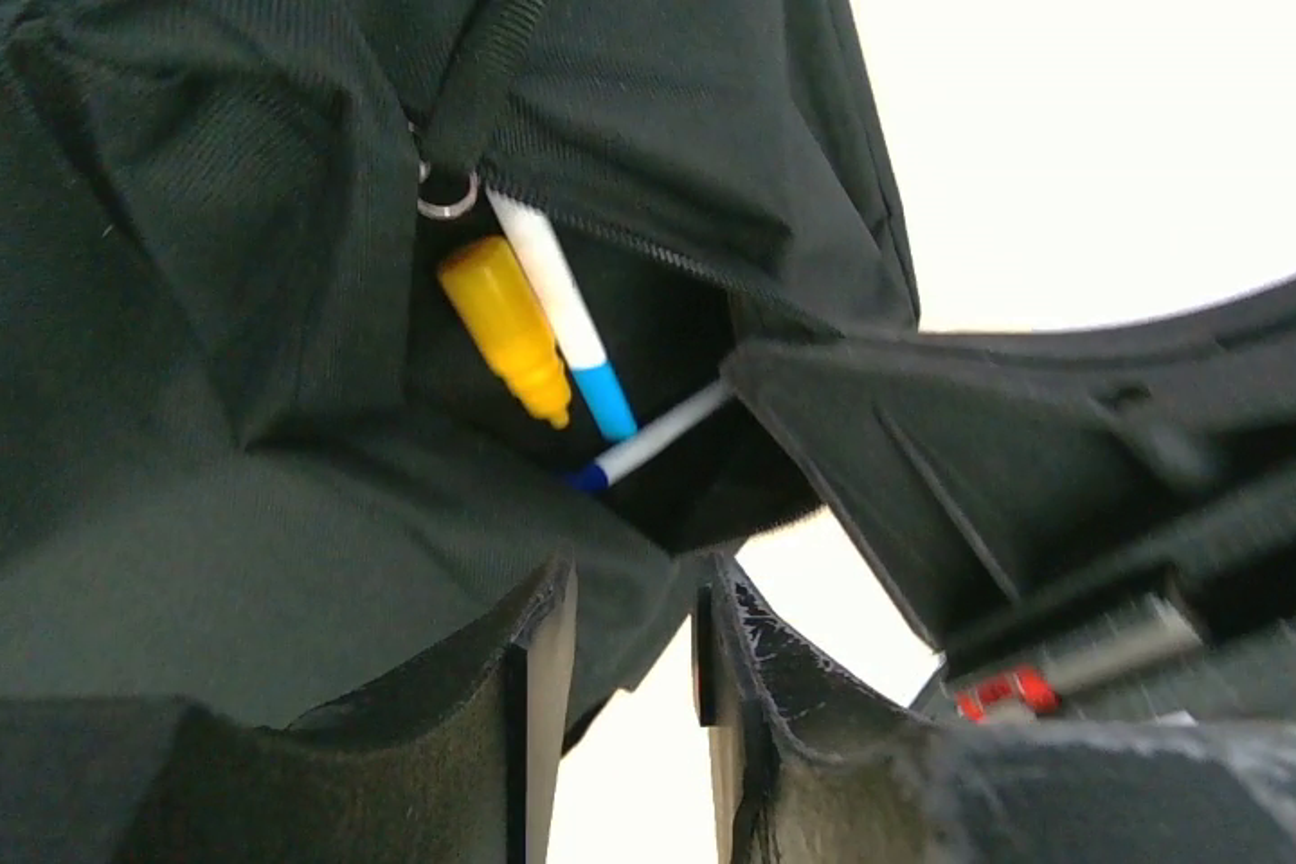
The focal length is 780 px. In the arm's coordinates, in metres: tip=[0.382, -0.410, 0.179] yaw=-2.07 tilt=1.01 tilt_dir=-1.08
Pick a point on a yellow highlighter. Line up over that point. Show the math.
Yellow highlighter: at (506, 324)
Spot straight below the gripper: (461, 522)
Gap right in the image: about 0.010 m
Gap up in the image: about 0.052 m
Image right, in the arm's axes = (cos(yaw), sin(yaw)) = (cos(-2.07), sin(-2.07)) = (-0.479, -0.878)
Image up, in the arm's axes = (-sin(yaw), cos(yaw)) = (0.878, -0.479)
Move = gap right * image right + gap up * image up = 0.010 * (-0.479, -0.878) + 0.052 * (0.878, -0.479) = (0.041, -0.034) m
New position = tip + move = (0.382, -0.410) + (0.041, -0.034) = (0.423, -0.444) m
Distance to move = sqrt(0.041^2 + (-0.034)^2) = 0.053 m
Lined up before moving (within 0.02 m)? 0.053 >= 0.02, so no
